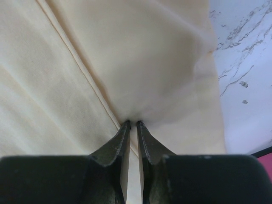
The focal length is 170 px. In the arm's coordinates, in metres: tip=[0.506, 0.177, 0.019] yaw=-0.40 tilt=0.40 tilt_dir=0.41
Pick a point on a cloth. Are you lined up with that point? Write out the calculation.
Cloth: pixel (140, 64)
Where the gripper would land: (131, 122)
Error right in the picture ≈ 0.007 m
Error up in the picture ≈ 0.054 m
Picture right, in the arm's axes = (cos(yaw), sin(yaw)) = (cos(-0.40), sin(-0.40)) = (0.921, -0.389)
Picture up, in the arm's axes = (-sin(yaw), cos(yaw)) = (0.389, 0.921)
Move = error right · picture right + error up · picture up = 0.007 · (0.921, -0.389) + 0.054 · (0.389, 0.921) = (0.027, 0.047) m
New position = tip + move = (0.506, 0.177) + (0.027, 0.047) = (0.533, 0.224) m
Length of the move = √(0.027² + 0.047²) = 0.054 m
Lined up (within 0.02 m)? 0.054 ≥ 0.02, so no
